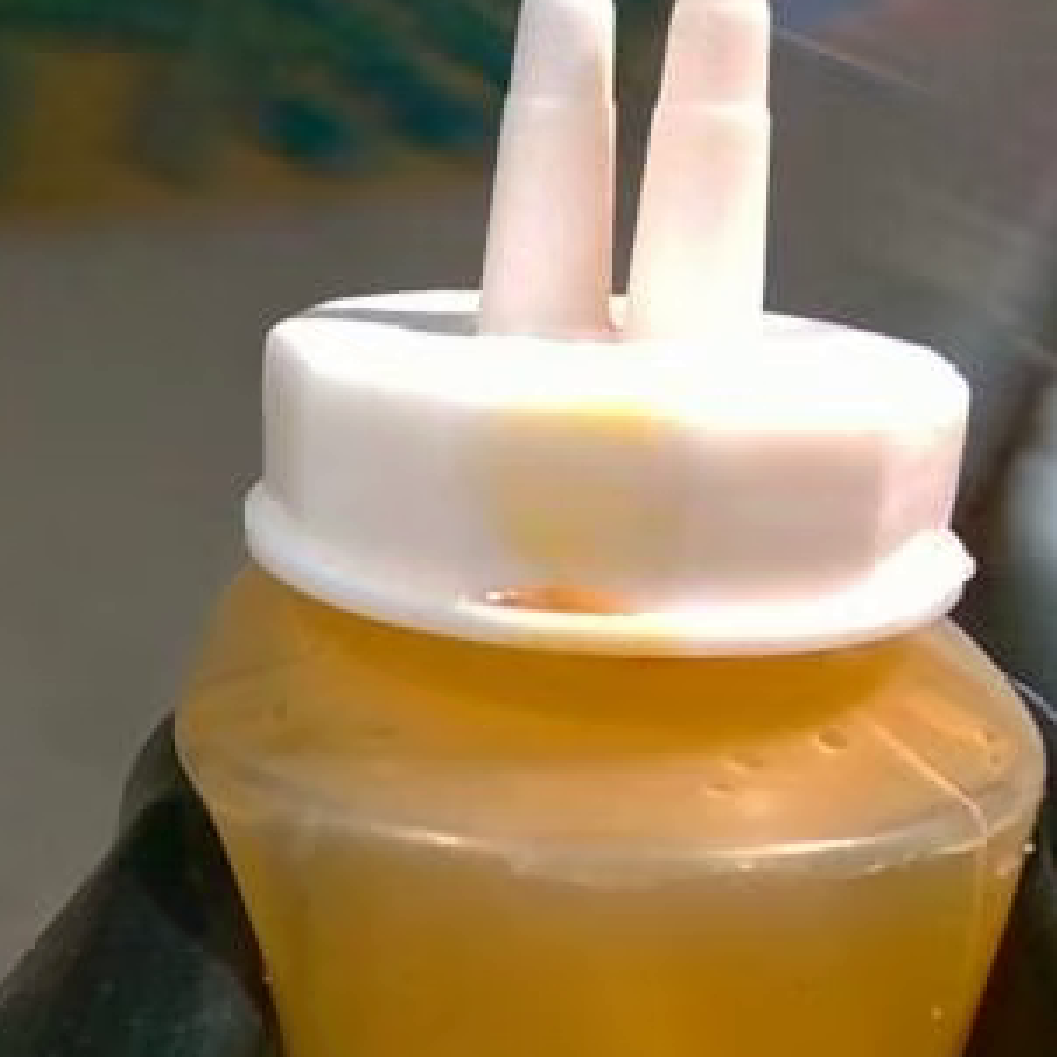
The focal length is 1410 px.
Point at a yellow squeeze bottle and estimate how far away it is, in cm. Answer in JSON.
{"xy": [617, 789], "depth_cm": 6.1}
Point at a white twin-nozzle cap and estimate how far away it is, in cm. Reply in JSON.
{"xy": [687, 474], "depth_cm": 5.9}
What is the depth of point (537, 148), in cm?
6.8
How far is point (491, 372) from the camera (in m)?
0.060
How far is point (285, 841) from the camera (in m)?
0.063
